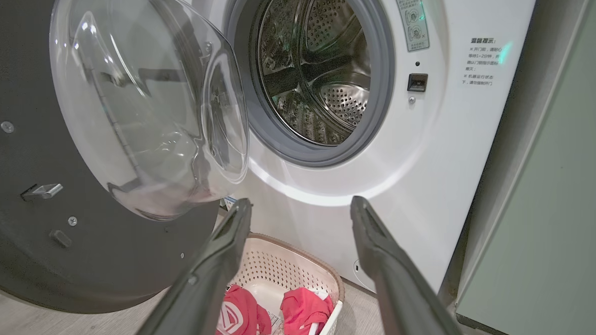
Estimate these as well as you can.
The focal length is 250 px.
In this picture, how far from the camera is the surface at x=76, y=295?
17.6 centimetres
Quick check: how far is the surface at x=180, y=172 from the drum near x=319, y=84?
65.4 centimetres
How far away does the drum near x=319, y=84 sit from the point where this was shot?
80.8 centimetres
